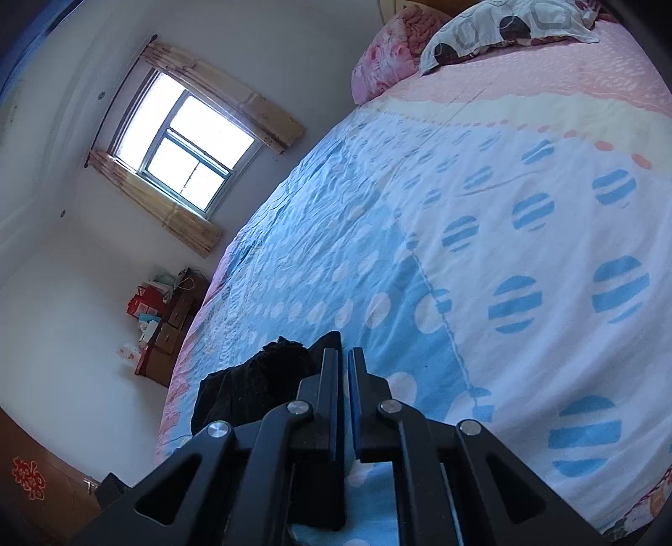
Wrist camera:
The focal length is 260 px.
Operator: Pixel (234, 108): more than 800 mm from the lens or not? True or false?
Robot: True
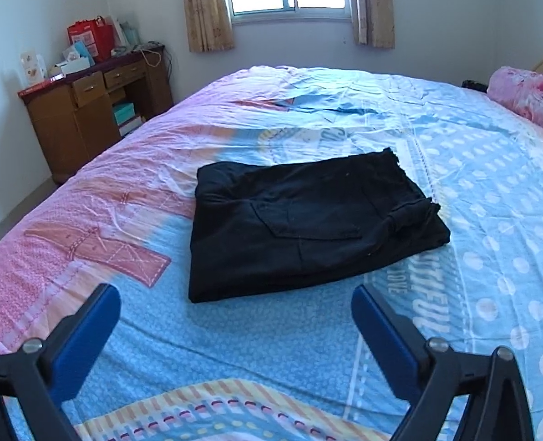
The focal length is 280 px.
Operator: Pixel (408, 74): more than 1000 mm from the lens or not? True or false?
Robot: True
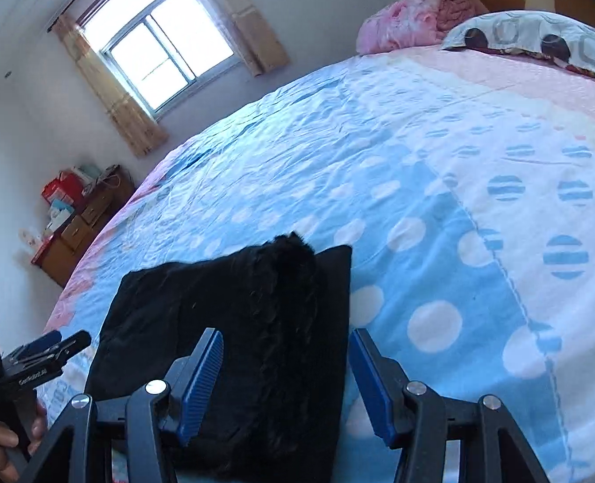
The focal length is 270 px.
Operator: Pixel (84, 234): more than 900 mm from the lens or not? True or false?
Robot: True
